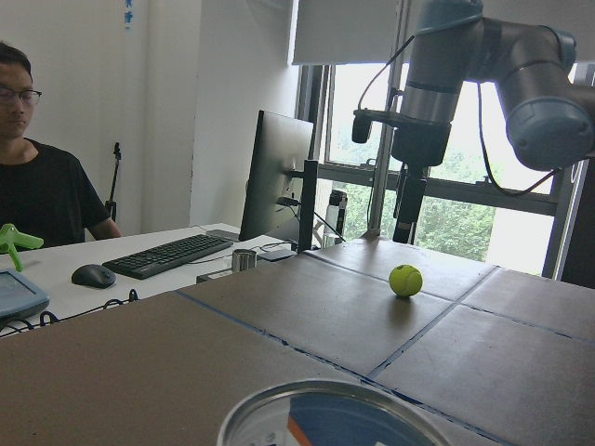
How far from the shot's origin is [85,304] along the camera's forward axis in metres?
0.926

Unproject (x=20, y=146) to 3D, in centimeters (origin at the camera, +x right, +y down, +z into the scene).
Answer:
(-86.7, -24.8, 134.9)

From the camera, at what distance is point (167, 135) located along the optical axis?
2.485m

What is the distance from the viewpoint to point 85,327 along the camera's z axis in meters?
0.624

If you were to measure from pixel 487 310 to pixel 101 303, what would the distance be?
80.7 cm

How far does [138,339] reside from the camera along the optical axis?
60.4cm

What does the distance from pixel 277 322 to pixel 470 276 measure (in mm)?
605

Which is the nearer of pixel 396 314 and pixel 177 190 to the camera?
pixel 396 314

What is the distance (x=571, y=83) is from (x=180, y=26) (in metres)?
2.266

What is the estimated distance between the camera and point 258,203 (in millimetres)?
1083

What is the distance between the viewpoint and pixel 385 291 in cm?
91.0

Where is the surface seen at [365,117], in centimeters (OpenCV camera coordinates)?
(9.5, -15.1, 60.6)

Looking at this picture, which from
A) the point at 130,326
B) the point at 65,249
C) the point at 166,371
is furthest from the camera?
the point at 65,249

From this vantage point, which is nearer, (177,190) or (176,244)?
(176,244)

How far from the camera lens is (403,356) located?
2.085 feet

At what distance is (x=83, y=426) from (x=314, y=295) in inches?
19.07

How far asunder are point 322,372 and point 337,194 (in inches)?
35.99

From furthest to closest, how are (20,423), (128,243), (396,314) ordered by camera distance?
1. (128,243)
2. (396,314)
3. (20,423)

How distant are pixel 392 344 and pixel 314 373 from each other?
0.165 meters

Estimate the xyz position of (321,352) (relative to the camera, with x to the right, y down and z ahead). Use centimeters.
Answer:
(3.3, 18.2, 62.0)

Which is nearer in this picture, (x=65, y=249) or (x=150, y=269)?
(x=150, y=269)

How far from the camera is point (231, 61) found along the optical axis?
8.313 feet

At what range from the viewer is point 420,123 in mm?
574
